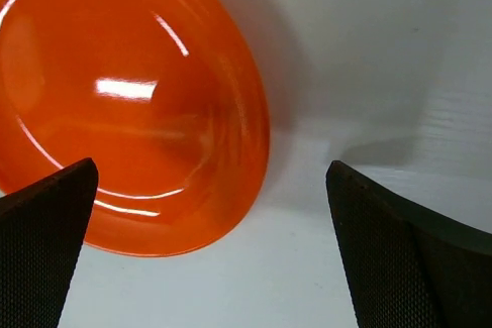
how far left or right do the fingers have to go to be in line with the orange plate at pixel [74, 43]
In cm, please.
Left 5.5 centimeters.
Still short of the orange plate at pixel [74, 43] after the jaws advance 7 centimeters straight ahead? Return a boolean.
False
